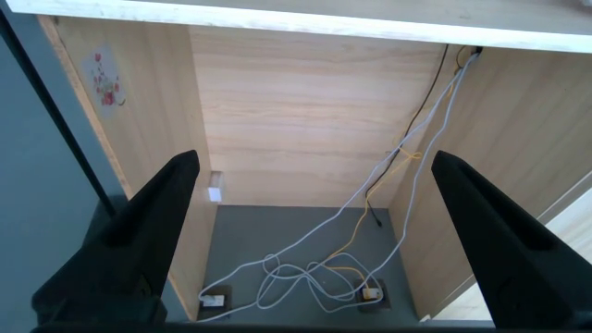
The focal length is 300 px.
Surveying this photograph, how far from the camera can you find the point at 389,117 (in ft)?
3.189

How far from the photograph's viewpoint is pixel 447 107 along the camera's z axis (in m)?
0.901

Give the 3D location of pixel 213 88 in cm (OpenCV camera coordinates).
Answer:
(-23.4, -24.3, 86.4)

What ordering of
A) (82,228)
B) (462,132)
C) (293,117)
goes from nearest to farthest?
(462,132) → (293,117) → (82,228)

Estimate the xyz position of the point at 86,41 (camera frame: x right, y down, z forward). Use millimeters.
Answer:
(-238, -152, 348)

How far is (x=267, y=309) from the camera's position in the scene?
1022mm

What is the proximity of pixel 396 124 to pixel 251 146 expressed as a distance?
47.7 centimetres

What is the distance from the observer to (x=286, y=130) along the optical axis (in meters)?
0.988

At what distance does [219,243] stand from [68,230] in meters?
0.623

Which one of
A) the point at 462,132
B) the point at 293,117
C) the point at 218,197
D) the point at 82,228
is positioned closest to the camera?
the point at 462,132

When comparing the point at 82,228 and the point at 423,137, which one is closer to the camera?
the point at 423,137

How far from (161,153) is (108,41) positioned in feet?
0.805

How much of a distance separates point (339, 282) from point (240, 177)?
0.514 meters

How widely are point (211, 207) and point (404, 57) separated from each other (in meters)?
0.797

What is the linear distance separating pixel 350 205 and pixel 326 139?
37.6 centimetres

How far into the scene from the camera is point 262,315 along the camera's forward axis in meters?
1.010

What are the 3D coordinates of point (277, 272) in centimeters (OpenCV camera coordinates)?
(-6.9, 34.2, 109.3)

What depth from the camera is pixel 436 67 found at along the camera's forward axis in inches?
33.56

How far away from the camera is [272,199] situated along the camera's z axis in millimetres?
1233

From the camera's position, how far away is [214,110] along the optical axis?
3.006 ft

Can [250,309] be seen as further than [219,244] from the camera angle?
No

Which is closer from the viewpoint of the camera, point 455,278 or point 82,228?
point 455,278

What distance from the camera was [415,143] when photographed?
1.048 metres
